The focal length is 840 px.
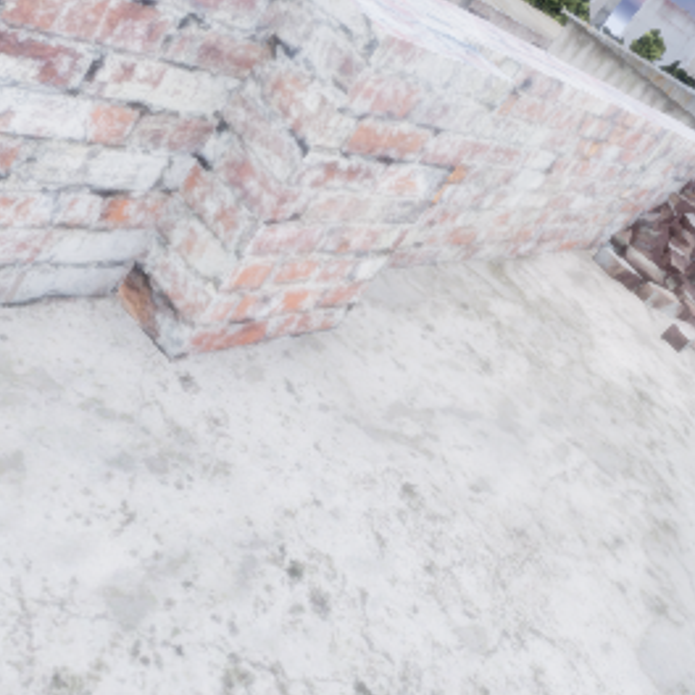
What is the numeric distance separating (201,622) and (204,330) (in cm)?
63

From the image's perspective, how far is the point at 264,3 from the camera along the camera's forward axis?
1.48 m

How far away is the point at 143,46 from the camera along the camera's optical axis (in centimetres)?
138

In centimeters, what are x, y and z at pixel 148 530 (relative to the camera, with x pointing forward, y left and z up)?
(145, 31, -29)

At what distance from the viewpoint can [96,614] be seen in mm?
1284

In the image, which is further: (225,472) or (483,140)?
(483,140)

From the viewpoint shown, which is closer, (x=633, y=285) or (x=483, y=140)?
(x=483, y=140)

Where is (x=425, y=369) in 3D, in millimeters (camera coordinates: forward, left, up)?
(2394, -235, -56)

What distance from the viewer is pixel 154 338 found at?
1816 millimetres

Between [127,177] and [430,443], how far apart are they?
3.17ft

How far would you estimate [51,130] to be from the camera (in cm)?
140

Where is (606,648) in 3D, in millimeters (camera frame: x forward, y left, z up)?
(1866, -589, -669)

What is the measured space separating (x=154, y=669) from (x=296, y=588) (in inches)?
12.3

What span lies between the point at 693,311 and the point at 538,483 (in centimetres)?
272

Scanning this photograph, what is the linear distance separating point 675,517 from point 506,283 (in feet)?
3.88

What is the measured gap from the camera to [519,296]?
131 inches

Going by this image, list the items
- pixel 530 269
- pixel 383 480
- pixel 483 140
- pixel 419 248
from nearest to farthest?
pixel 383 480 → pixel 483 140 → pixel 419 248 → pixel 530 269

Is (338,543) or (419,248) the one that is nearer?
(338,543)

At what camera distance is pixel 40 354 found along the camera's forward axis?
162 cm

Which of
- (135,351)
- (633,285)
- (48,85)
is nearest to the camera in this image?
(48,85)

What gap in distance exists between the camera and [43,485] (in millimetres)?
1404

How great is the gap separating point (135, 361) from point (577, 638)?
1.11 meters

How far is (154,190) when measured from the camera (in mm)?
1679
